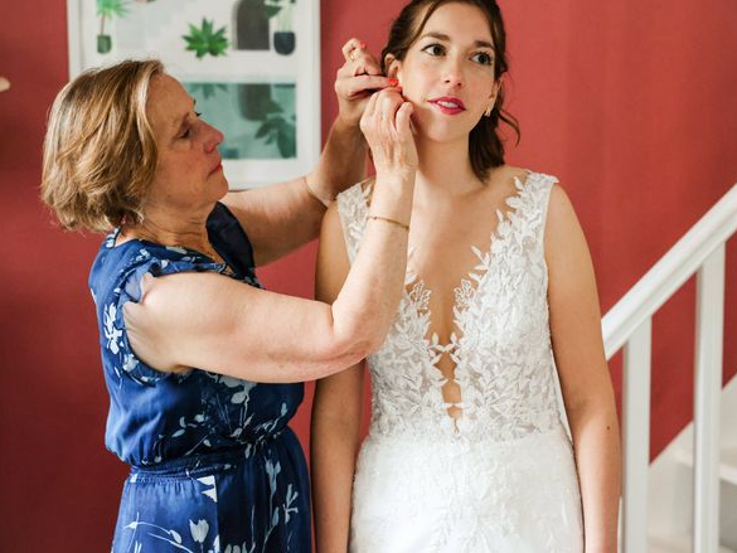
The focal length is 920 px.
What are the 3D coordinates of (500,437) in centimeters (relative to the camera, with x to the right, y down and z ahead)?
(23, 28, 158)

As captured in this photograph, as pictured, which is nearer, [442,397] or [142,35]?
[442,397]

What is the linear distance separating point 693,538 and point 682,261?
2.18ft

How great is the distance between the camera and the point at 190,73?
245 cm

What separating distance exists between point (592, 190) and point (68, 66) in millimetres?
1551

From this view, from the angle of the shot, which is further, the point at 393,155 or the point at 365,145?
the point at 365,145

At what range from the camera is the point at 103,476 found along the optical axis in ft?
8.20

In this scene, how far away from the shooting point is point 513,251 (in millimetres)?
1560

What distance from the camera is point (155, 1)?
2.41 metres

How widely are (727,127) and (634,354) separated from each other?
1166 mm

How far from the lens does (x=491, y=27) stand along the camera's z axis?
159cm

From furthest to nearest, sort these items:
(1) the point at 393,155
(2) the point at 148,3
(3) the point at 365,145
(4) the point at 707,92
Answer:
(4) the point at 707,92 > (2) the point at 148,3 > (3) the point at 365,145 > (1) the point at 393,155

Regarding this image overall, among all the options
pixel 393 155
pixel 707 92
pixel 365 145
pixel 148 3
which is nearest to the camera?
pixel 393 155

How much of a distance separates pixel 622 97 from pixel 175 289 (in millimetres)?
1897

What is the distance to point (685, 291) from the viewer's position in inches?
117

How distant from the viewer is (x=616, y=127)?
111 inches

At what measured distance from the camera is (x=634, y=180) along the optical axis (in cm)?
286

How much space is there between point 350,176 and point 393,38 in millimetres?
295

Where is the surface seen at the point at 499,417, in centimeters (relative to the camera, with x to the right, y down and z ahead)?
(22, 24, 158)

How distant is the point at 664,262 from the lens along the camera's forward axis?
2100 millimetres

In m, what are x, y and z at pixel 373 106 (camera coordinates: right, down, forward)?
(0.01, -0.27, 1.48)

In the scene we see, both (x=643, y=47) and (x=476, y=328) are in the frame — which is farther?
(x=643, y=47)

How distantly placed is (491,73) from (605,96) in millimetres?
1335
